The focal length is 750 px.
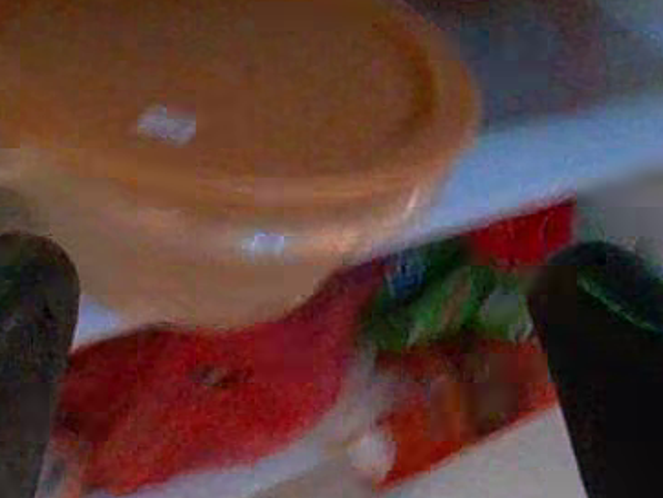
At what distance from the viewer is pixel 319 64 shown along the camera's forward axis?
0.193 m

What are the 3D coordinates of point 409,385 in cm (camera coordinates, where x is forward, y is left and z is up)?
(44.5, -4.4, -8.0)

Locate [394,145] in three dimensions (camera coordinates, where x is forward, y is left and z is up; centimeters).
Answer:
(17.4, -1.4, 2.4)

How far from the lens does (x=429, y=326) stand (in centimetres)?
41.6

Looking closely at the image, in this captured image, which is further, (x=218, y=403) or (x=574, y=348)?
(x=218, y=403)

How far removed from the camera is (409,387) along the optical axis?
17.53 inches

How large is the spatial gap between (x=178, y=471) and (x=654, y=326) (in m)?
0.358

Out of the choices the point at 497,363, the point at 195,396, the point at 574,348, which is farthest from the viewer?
the point at 497,363

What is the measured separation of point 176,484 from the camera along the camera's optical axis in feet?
1.331

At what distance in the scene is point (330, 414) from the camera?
16.56 inches

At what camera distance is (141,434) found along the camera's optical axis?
0.378m

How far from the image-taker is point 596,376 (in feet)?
0.292

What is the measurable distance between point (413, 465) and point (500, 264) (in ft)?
0.464

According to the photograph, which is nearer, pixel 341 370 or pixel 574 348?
pixel 574 348

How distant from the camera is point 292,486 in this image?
44.4cm

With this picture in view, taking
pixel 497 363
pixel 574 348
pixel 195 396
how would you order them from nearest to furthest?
pixel 574 348
pixel 195 396
pixel 497 363

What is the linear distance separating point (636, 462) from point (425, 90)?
0.130 m

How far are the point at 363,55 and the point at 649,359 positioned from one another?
0.460 feet

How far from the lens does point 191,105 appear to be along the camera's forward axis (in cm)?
16.3

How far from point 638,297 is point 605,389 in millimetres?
11

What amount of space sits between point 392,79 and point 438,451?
0.324m

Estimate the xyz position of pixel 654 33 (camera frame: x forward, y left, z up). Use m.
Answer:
(0.442, -0.183, 0.123)

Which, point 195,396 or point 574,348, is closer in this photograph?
point 574,348
